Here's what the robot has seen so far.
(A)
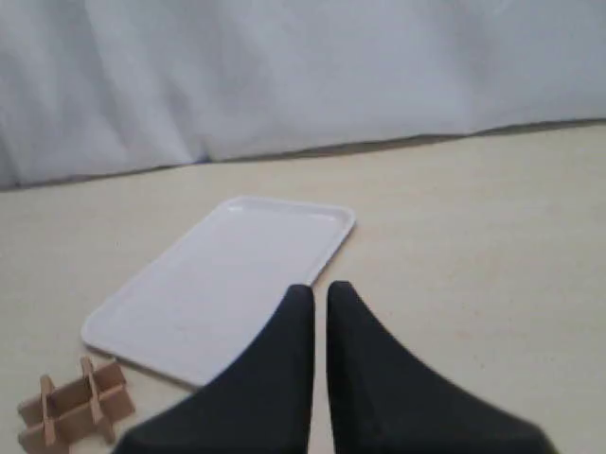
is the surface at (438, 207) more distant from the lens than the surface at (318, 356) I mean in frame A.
yes
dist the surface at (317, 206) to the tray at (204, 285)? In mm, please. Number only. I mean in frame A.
167
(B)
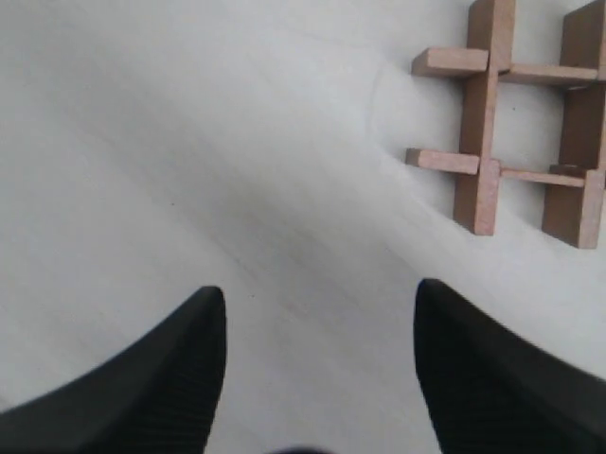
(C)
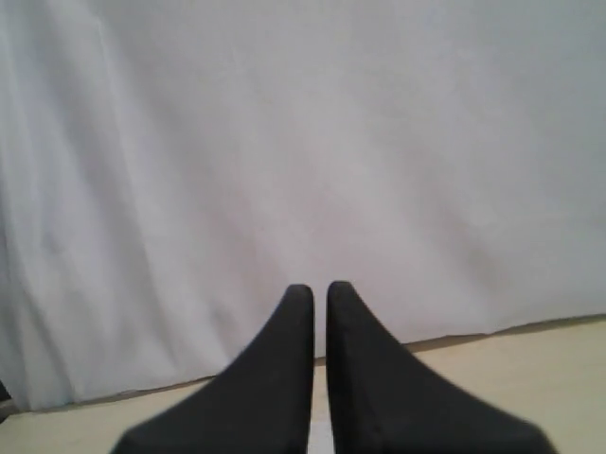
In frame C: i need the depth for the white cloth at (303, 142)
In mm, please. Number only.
635
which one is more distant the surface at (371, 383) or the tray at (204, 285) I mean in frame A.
tray at (204, 285)
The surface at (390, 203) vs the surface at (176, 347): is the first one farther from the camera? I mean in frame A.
yes
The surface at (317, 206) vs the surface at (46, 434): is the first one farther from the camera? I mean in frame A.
yes
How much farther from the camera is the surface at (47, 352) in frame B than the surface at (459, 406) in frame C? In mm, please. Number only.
124
